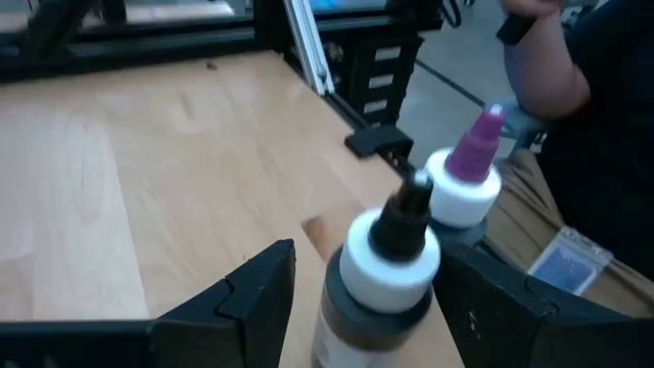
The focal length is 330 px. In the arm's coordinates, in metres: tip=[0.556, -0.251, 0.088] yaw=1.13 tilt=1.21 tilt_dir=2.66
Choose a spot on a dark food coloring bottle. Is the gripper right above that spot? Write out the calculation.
Dark food coloring bottle: at (380, 268)
Spot straight below the gripper: (360, 245)
Offset right in the image ≈ 0.001 m
Offset up in the image ≈ -0.021 m
Image right, in the arm's axes = (cos(yaw), sin(yaw)) = (cos(1.13), sin(1.13)) = (0.427, 0.904)
Image up, in the arm's axes = (-sin(yaw), cos(yaw)) = (-0.904, 0.427)
Move = offset right × image right + offset up × image up = 0.001 × (0.427, 0.904) + (-0.021) × (-0.904, 0.427) = (0.019, -0.008) m
Goal = tip + move = (0.556, -0.251) + (0.019, -0.008) = (0.575, -0.259) m
Distance to move = √(0.019² + (-0.008)²) = 0.021 m
Lined up (within 0.02 m)? 0.021 ≥ 0.02, so no
